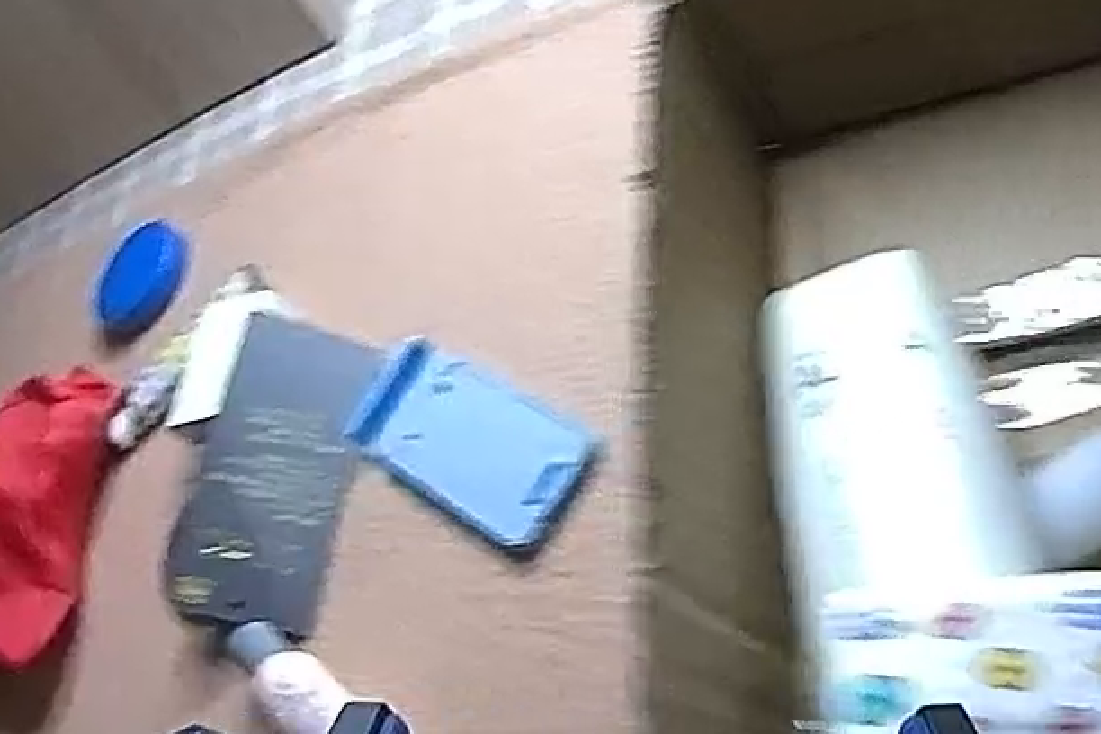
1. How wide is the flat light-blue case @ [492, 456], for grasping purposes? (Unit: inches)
1.6 in
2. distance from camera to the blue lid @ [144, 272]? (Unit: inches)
16.4 in
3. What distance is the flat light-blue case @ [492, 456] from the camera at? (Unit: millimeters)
293 mm
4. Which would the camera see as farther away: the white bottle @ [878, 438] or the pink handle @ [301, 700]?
the pink handle
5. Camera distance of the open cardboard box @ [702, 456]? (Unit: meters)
0.213 m
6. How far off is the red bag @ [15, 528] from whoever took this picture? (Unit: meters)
0.346 m
